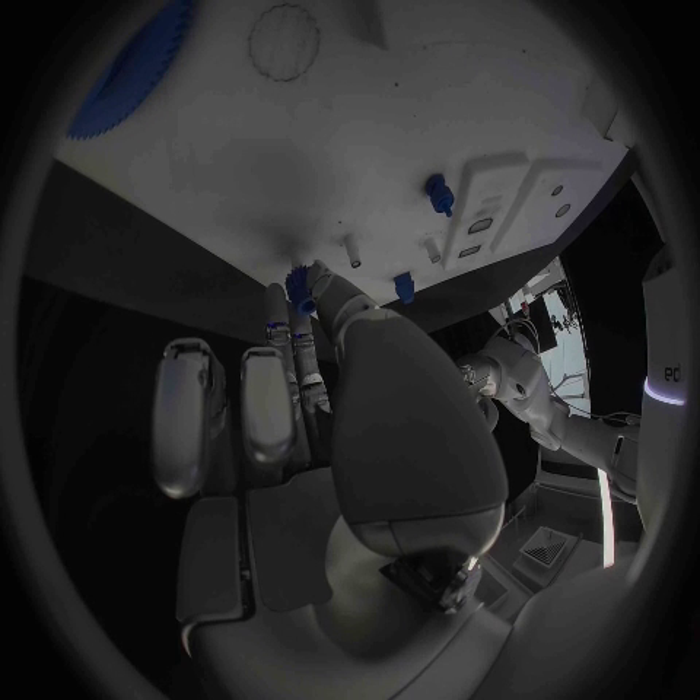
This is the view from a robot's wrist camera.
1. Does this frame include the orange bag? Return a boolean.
false
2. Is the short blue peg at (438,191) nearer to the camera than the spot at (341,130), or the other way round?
spot at (341,130)
